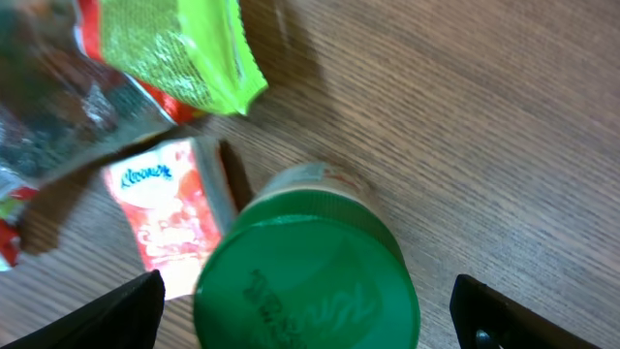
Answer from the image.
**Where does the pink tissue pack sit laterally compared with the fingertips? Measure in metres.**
0.066 meters left or so.

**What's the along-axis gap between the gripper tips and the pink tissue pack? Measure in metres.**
0.051 meters in the pointing direction.

